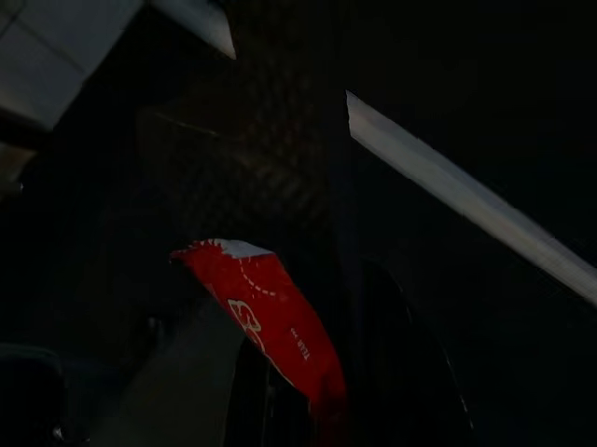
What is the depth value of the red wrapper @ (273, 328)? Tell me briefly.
It's about 60 mm away.

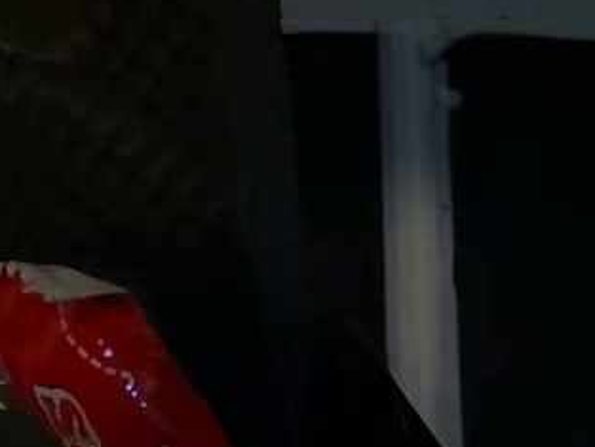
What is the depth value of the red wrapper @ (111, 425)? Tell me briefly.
It's about 57 mm away.

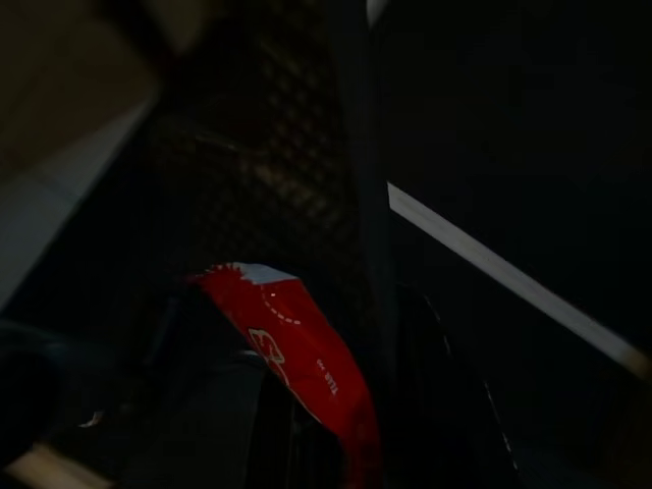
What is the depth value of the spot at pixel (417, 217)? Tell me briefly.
It's about 630 mm away.

